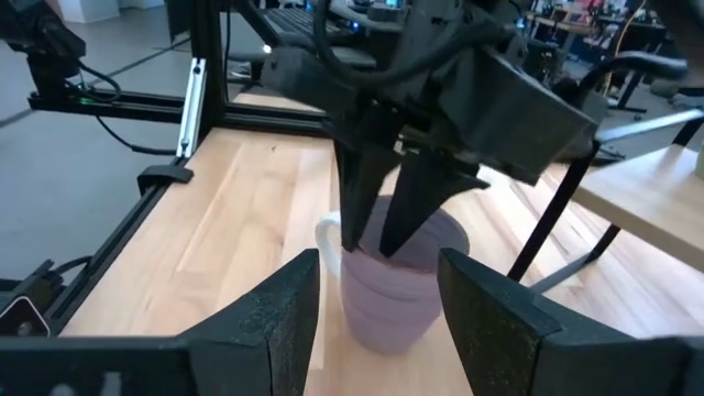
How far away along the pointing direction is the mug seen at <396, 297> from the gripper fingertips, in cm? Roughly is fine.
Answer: 9 cm.
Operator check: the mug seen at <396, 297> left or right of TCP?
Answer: Right.
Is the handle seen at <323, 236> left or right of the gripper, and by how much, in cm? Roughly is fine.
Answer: Left: 3 cm.
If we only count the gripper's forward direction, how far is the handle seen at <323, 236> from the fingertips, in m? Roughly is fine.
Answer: 0.17 m.
